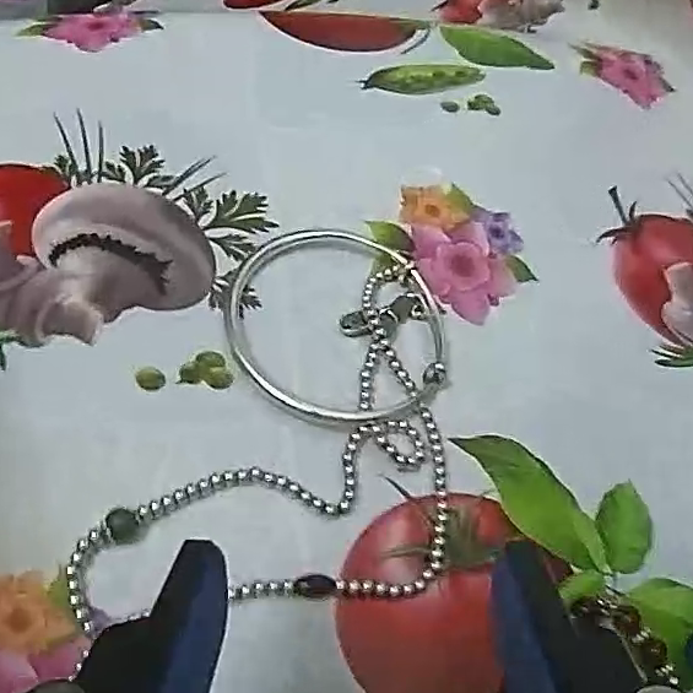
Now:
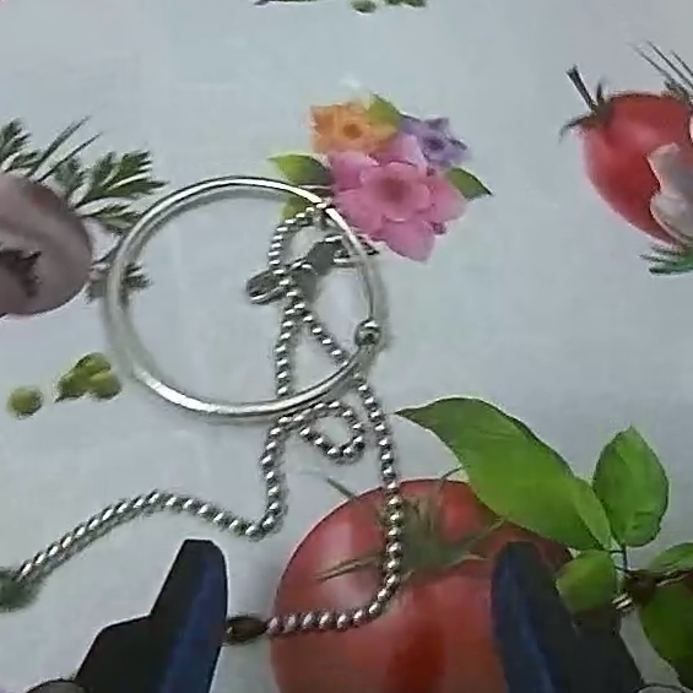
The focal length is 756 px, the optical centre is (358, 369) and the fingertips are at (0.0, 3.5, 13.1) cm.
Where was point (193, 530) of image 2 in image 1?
[281, 505]
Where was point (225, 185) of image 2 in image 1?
[328, 236]
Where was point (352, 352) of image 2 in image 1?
[420, 386]
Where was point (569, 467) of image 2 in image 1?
[578, 504]
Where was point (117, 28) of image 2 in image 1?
[243, 84]
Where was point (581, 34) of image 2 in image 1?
[623, 159]
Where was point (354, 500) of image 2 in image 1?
[411, 501]
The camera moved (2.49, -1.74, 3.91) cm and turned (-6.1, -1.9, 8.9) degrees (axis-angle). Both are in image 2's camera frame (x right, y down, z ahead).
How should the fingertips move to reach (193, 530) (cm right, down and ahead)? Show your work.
In image 1: (281, 505)
Lens distortion: small
With the camera's turn undone = (281, 505) rotated by (6.1, 1.9, -8.9) degrees = (322, 431)
Parallax in x = 322 - 193 = 129 px
Pixels from centre = 322 - 358 = -36 px
Depth = (focal length × move right - pixels from centre × move ahead) / parallax = (756 × 2.49 - (-36) × 3.91) / 129 = (1882.44 - (-140.76)) / 129 = 2023.2 / 129 = 15.7 cm
Right of the camera ≈ -3.5 cm
Down from the camera ≈ 3.5 cm
Offset = (right, down, depth) - fingertips = (-3.5, 3.5, 15.7) - (0.0, 3.5, 13.1) = (-3.5, 0.0, 2.6) cm
Would closing now pinch that exact spot? no
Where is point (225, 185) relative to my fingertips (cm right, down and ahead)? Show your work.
In image 1: (328, 236)
Lens distortion: small
With the camera's turn undone = (328, 236) rotated by (6.1, 1.9, -8.9) degrees = (326, 156)
Parallax in x = 326 - 225 = 101 px
Pixels from centre = 326 - 358 = -32 px
Depth = (focal length × move right - pixels from centre × move ahead) / parallax = (756 × 2.49 - (-32) × 3.91) / 101 = (1882.44 - (-125.12)) / 101 = 2007.56 / 101 = 19.9 cm
Right of the camera ≈ -3.6 cm
Down from the camera ≈ -5.0 cm
Offset = (right, down, depth) - fingertips = (-3.6, -5.0, 19.9) - (0.0, 3.5, 13.1) = (-3.6, -8.5, 6.8) cm
Would closing now pinch that exact spot? no
